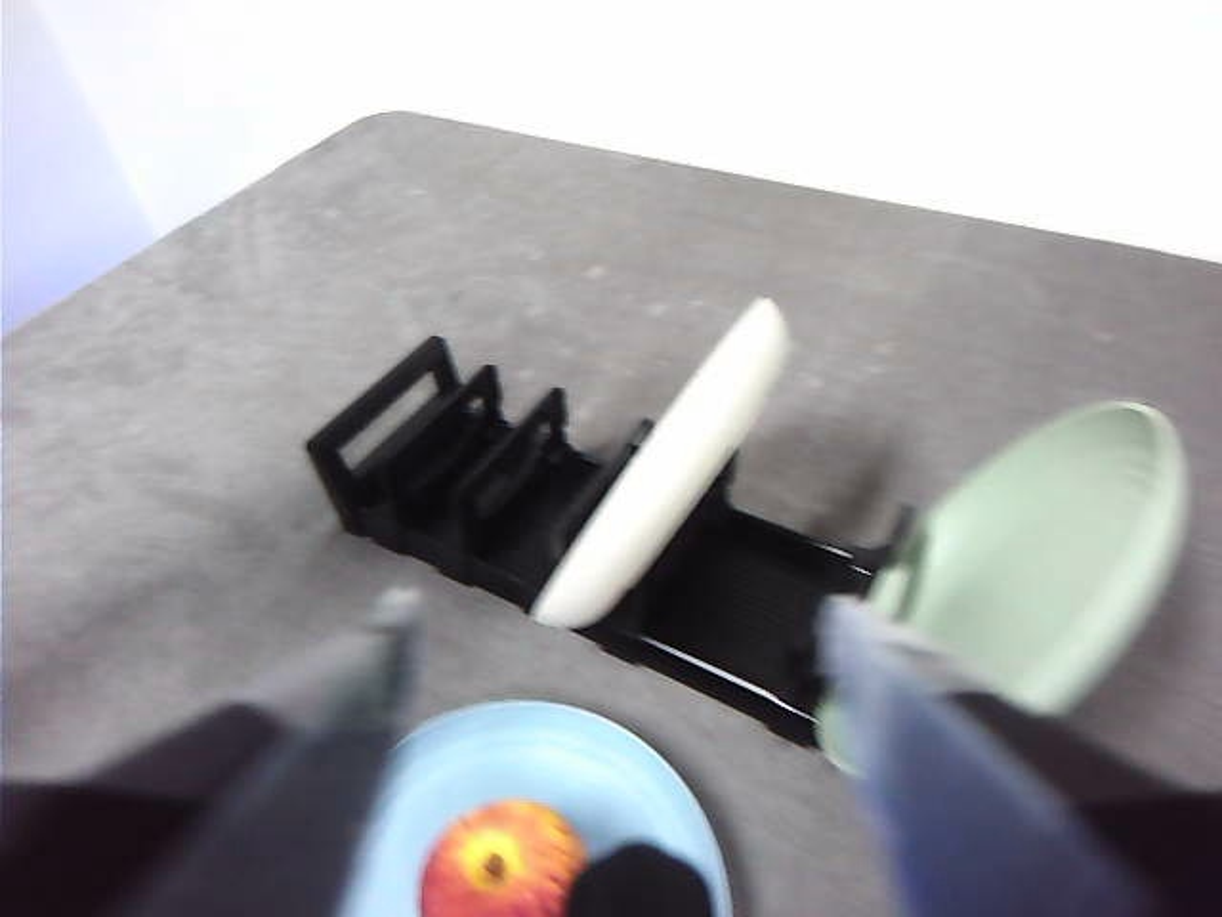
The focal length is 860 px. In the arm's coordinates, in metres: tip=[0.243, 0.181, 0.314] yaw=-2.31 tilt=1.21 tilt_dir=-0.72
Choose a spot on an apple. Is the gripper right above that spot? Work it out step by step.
Apple: at (501, 860)
Where the gripper would land: below the image
Gap right in the image ≈ -0.058 m
Gap up in the image ≈ 0.065 m
Image right, in the arm's axes = (cos(yaw), sin(yaw)) = (cos(-2.31), sin(-2.31)) = (-0.674, -0.739)
Image up, in the arm's axes = (-sin(yaw), cos(yaw)) = (0.739, -0.674)
Move = gap right × image right + gap up × image up = -0.058 × (-0.674, -0.739) + 0.065 × (0.739, -0.674) = (0.087, -0.001) m
New position = tip + move = (0.243, 0.181) + (0.087, -0.001) = (0.330, 0.180) m
Length of the move = √(0.087² + (-0.001)²) = 0.087 m
Lined up (within 0.02 m)? 0.087 ≥ 0.02, so no
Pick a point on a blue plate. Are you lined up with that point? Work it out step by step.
Blue plate: at (631, 793)
Where the gripper would land: below the image
Gap right in the image ≈ -0.009 m
Gap up in the image ≈ 0.119 m
Image right, in the arm's axes = (cos(yaw), sin(yaw)) = (cos(-2.31), sin(-2.31)) = (-0.674, -0.739)
Image up, in the arm's axes = (-sin(yaw), cos(yaw)) = (0.739, -0.674)
Move = gap right × image right + gap up × image up = -0.009 × (-0.674, -0.739) + 0.119 × (0.739, -0.674) = (0.094, -0.074) m
New position = tip + move = (0.243, 0.181) + (0.094, -0.074) = (0.337, 0.107) m
Length of the move = √(0.094² + (-0.074)²) = 0.120 m
Lined up (within 0.02 m)? 0.120 ≥ 0.02, so no
